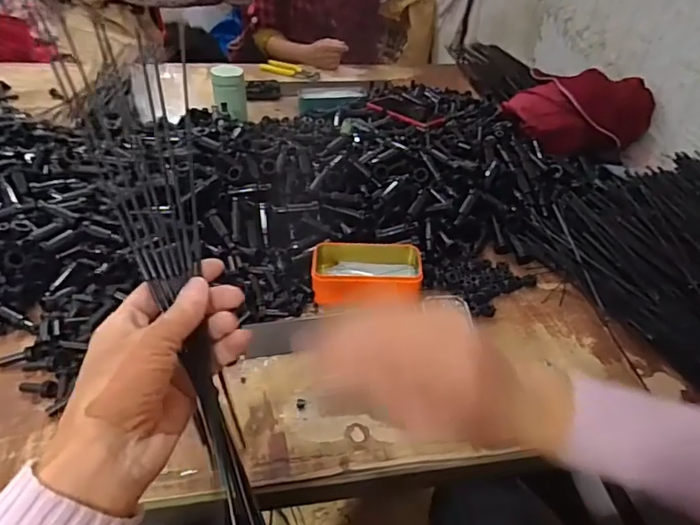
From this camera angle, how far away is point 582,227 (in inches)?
29.32

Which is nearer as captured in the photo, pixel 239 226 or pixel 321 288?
pixel 321 288

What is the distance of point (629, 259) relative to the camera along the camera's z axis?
0.685 meters

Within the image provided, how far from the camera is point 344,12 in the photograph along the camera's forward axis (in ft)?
4.566

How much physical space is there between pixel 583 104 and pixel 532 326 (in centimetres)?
46.1

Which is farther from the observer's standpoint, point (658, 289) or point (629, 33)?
point (629, 33)

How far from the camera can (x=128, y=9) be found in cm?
214.2

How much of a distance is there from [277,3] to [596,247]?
103.9cm

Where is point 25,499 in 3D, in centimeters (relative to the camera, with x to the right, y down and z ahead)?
(-14.6, 10.7, 24.3)

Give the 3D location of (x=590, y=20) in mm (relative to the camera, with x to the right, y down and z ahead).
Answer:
(487, -488, 1046)

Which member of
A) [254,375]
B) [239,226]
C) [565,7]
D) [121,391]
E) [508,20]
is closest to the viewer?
[121,391]

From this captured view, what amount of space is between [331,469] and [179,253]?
1.139 feet

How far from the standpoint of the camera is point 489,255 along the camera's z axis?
76.5 centimetres

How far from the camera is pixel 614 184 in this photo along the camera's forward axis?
0.784 metres

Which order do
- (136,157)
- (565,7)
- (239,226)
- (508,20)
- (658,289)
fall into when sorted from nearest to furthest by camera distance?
(658,289)
(239,226)
(136,157)
(565,7)
(508,20)

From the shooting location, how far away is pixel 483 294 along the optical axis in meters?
0.689

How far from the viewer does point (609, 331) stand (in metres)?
0.645

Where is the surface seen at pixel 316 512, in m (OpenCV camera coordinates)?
(-0.074, 0.558, 1.175)

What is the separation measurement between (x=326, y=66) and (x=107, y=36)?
4.300 ft

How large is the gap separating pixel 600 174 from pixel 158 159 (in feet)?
2.292

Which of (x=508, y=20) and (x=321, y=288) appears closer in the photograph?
(x=321, y=288)

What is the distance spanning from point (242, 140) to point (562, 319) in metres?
0.548

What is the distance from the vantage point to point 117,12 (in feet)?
6.995
